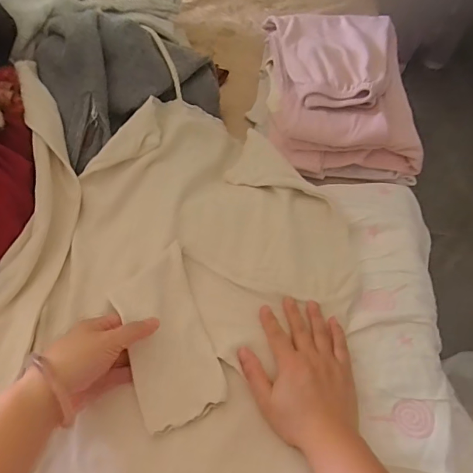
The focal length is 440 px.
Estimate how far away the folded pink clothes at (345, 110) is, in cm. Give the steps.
Edge pixels: (247, 114), (412, 113)
True span ≈ 26.7 cm
Span in the image = √((412 − 247)² + (114 − 113)²) = 165 px
Distance = focal length × true span / span in the image = 440 × 26.7 / 165 = 71.2 cm
